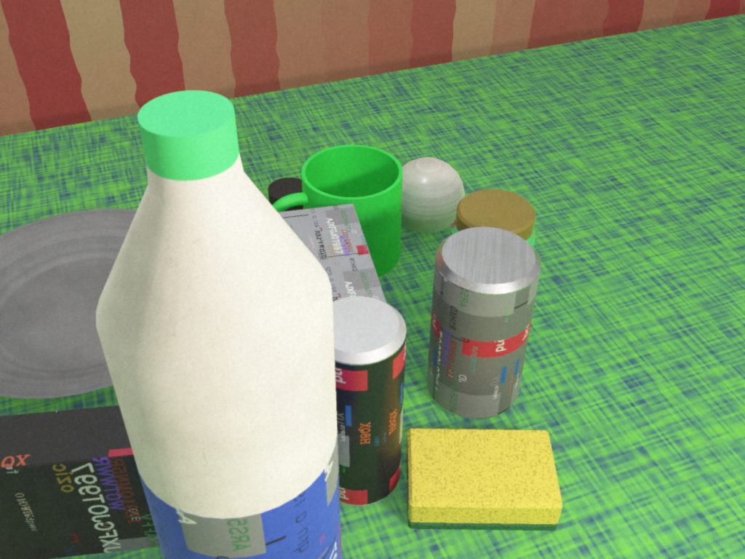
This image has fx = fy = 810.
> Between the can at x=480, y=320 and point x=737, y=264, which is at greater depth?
Point x=737, y=264
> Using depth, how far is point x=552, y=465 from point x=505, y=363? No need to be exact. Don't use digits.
Seventy millimetres
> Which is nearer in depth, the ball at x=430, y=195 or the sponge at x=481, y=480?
The sponge
